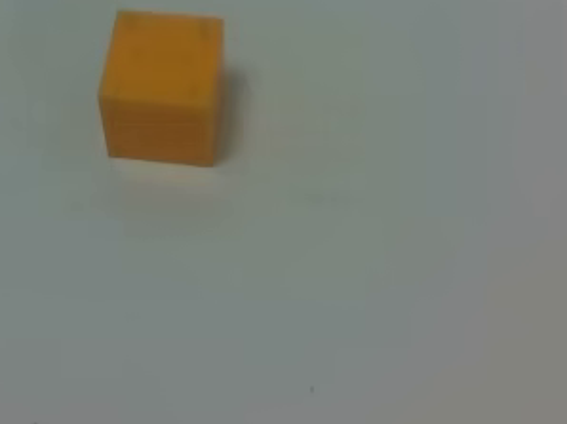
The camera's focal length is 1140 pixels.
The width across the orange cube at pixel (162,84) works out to 1.7 inches.
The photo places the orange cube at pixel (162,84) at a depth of 15.3 inches.
